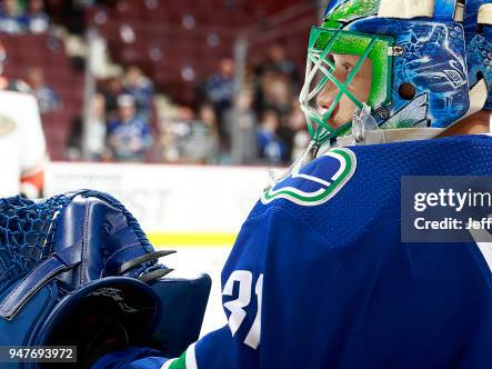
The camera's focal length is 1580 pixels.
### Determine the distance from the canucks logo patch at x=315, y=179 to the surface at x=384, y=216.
0.09 m

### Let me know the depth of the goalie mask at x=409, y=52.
1.93 m

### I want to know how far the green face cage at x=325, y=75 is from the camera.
1.96 m

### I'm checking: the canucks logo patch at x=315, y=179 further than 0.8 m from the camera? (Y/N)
Y

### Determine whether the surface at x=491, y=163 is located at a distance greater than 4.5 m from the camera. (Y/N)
N

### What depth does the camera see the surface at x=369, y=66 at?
1.94 m

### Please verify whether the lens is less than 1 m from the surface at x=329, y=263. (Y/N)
N

